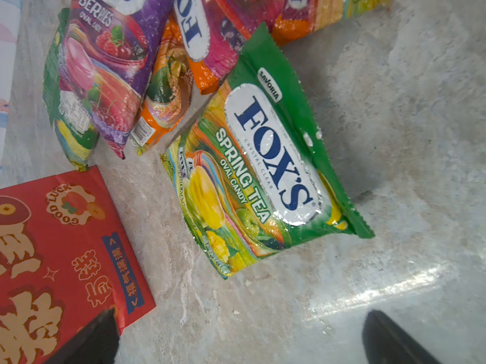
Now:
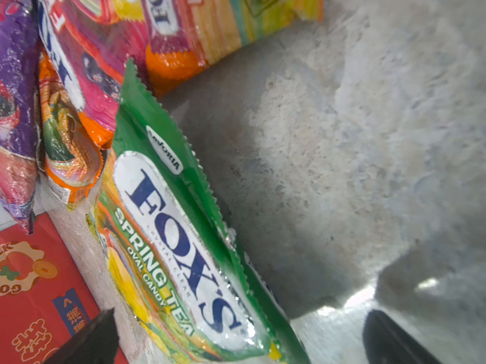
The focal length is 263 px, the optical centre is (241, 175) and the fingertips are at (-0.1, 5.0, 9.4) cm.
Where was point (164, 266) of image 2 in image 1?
[253, 169]
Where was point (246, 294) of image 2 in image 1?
[320, 176]
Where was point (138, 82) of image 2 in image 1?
[268, 36]
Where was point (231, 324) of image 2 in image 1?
[305, 201]
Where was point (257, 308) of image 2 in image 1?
[327, 185]
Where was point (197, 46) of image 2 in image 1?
[313, 17]
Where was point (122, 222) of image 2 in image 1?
[222, 140]
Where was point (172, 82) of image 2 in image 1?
[285, 40]
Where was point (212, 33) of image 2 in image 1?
[326, 10]
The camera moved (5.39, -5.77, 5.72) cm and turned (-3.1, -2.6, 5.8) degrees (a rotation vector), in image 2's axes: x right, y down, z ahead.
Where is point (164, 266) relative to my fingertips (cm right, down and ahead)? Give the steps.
Match in image 1: (253, 169)
Lens distortion: small
With the camera's turn undone = (253, 169) rotated by (3.1, 2.6, -5.8) degrees = (264, 153)
Disparity in y = 153 - 266 = -113 px
Pixels from centre = 153 - 175 = -22 px
Depth = (focal length * move down - pixels from centre * move ahead) / disparity = (263 * (-5.77) - (-22) * 5.72) / (-113) = (-1517.51 - (-125.84)) / (-113) = -1391.67 / (-113) = 12.3 cm
Right of the camera: about -3.6 cm
Down from the camera: about 4.0 cm
From the fingertips = (right, down, depth) - fingertips = (-3.6, 4.0, 12.3) - (-0.1, 5.0, 9.4) = (-3.5, -1.0, 2.9) cm
Is that point where the fingertips would close? no
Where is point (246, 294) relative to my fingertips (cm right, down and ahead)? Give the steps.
Match in image 1: (320, 176)
Lens distortion: small
With the camera's turn undone = (320, 176) rotated by (3.1, 2.6, -5.8) degrees = (332, 153)
Disparity in y = 153 - 294 = -141 px
Pixels from centre = 153 - 175 = -22 px
Depth = (focal length * move down - pixels from centre * move ahead) / disparity = (263 * (-5.77) - (-22) * 5.72) / (-141) = (-1517.51 - (-125.84)) / (-141) = -1391.67 / (-141) = 9.9 cm
Right of the camera: about 0.2 cm
Down from the camera: about 4.2 cm
From the fingertips = (right, down, depth) - fingertips = (0.2, 4.2, 9.9) - (-0.1, 5.0, 9.4) = (0.3, -0.8, 0.5) cm
Is that point where the fingertips would close? maybe
